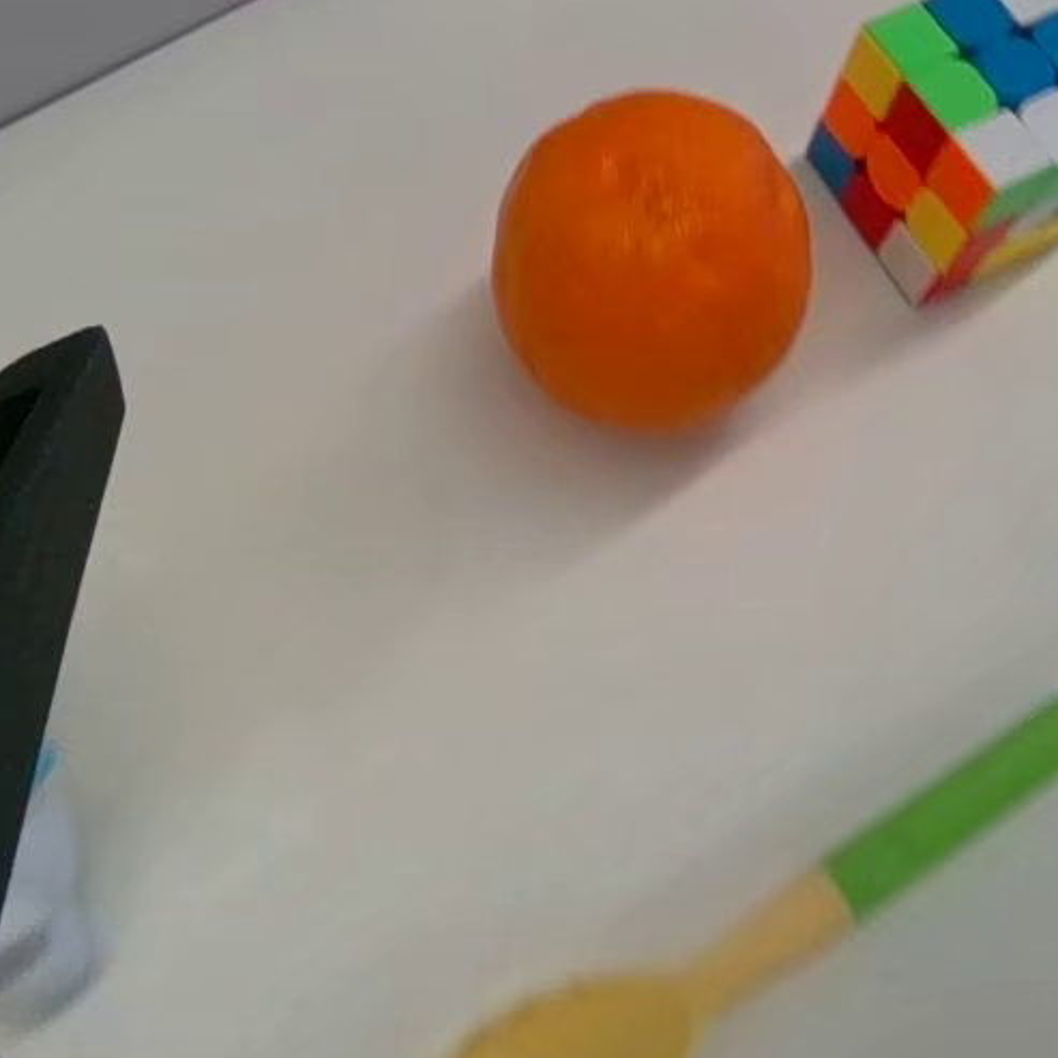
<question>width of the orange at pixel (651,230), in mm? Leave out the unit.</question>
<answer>71</answer>
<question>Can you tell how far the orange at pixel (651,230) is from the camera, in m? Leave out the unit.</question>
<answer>0.298</answer>
